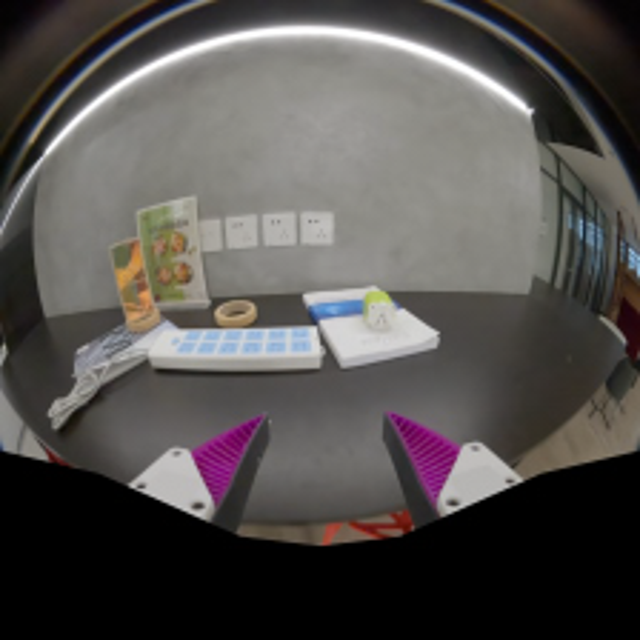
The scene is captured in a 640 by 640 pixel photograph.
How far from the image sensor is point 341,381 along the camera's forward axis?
39.5 cm

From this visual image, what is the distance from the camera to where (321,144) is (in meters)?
0.54

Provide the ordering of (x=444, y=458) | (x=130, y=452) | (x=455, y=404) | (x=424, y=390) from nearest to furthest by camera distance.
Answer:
(x=444, y=458) → (x=130, y=452) → (x=455, y=404) → (x=424, y=390)

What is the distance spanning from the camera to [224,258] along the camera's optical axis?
65.3 cm

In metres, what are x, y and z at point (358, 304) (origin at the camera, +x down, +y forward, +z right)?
(-0.037, 0.608, 0.093)

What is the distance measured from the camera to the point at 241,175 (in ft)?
1.83

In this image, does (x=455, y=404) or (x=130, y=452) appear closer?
(x=130, y=452)

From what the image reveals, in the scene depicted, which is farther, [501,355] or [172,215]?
[172,215]

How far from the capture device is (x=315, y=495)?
8.70 inches

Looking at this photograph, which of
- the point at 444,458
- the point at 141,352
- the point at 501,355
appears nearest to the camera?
the point at 444,458

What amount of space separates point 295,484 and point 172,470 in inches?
7.94

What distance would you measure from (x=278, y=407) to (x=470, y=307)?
62.6cm

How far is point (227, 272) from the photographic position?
672 millimetres

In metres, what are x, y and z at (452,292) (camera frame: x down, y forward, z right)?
(-0.090, 0.759, 0.447)

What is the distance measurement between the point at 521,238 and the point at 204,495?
1.13 metres

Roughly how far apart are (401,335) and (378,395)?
0.519 feet

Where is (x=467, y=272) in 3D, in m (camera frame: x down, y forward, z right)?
(-0.162, 0.753, 0.510)

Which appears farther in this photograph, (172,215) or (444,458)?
(172,215)

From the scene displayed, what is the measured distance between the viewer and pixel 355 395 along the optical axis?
0.36 meters

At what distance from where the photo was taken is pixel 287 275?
0.70 metres

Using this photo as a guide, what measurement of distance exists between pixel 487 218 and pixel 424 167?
11.82 inches

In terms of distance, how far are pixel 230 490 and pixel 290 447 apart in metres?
0.23

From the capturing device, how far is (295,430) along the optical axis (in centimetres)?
30.7
